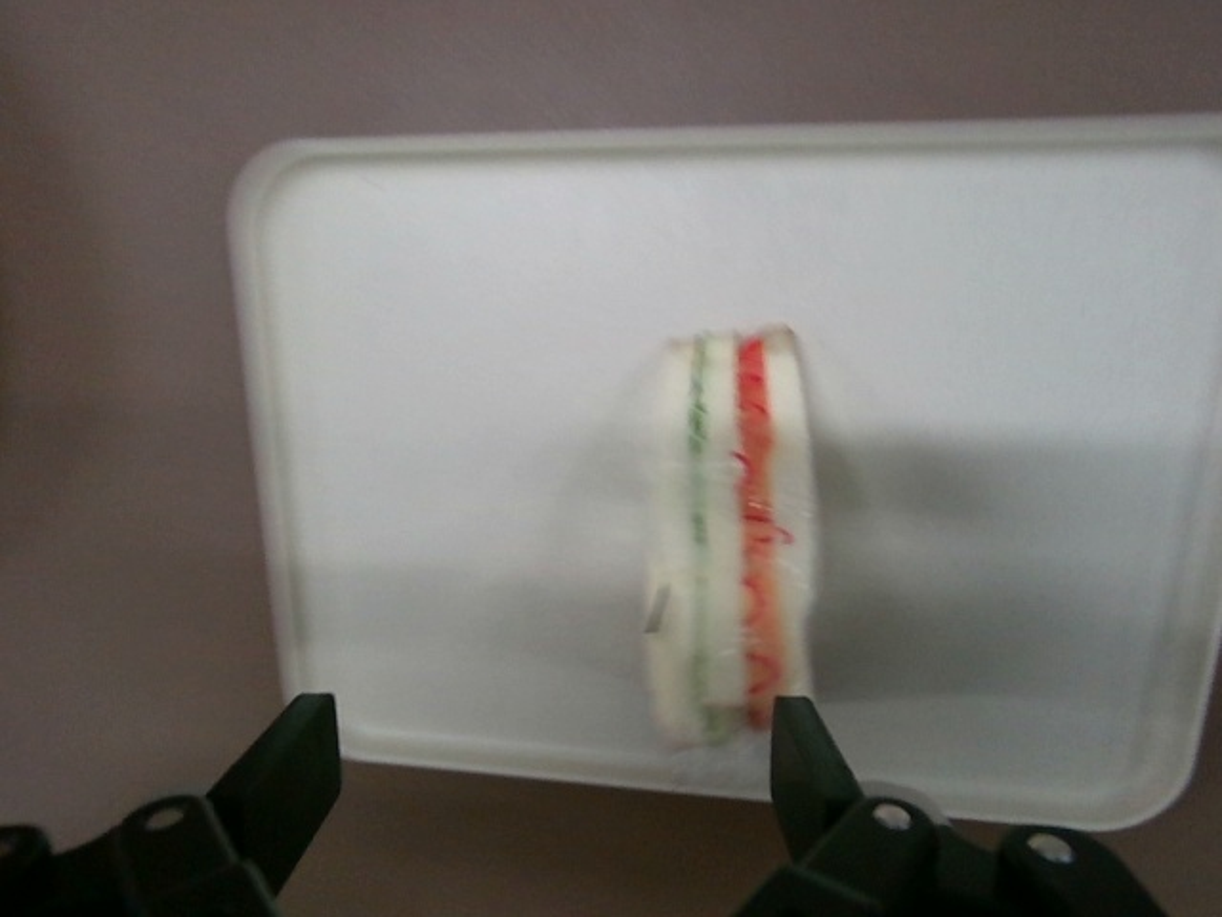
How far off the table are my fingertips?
Approx. 0.146m
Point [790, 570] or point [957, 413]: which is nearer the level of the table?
Point [957, 413]
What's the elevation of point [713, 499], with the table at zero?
Approx. 0.054m
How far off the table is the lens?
Approx. 0.289m
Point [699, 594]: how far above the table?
Approx. 0.070m
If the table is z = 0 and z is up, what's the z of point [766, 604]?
Approx. 0.071m
